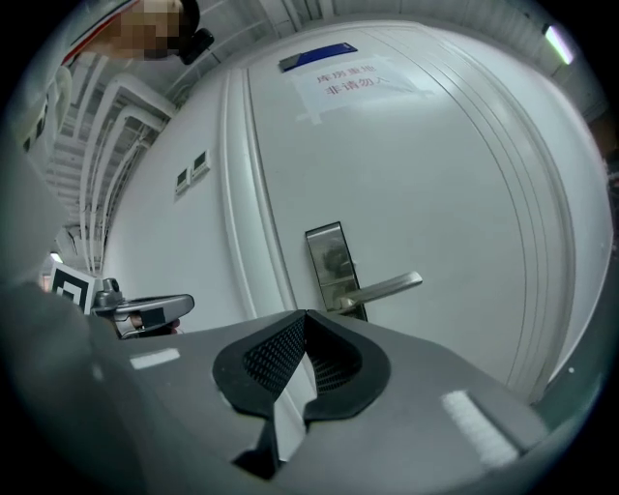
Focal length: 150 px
Seen from the camera, the spot at pixel [286, 293] lies at a depth of 28.9 centimetres.
Seen from the camera, the spot at pixel [290, 145] lies at a depth of 29.5 centimetres.
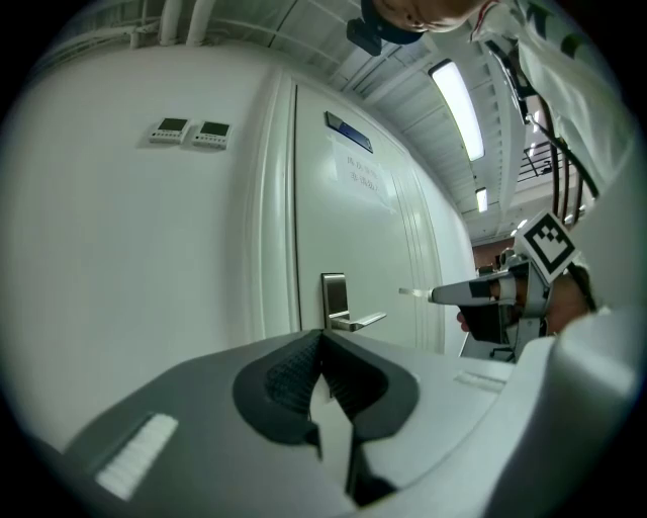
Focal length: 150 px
Seen from the camera, the spot at pixel [187, 262] lies at a depth of 21.4 centimetres.
Seen from the camera, the spot at pixel [310, 153] lies at a depth of 41.2 centimetres.
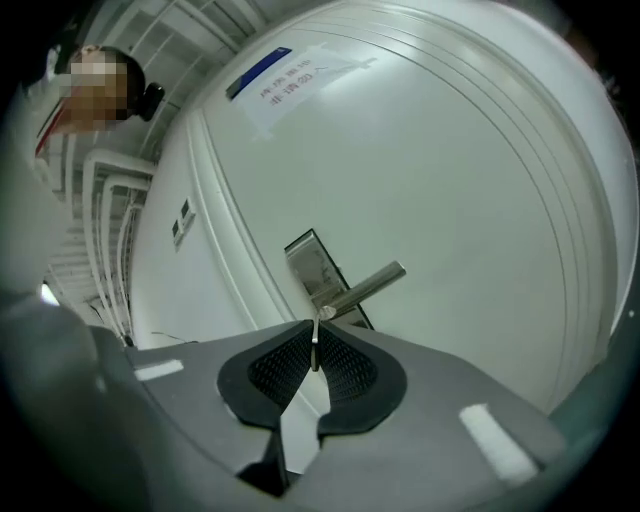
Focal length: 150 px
Seen from the camera, the spot at pixel [277, 268] lies at a depth of 29.3 centimetres.
Seen from the camera, the spot at pixel [404, 339] lies at a depth of 22.2 centimetres.
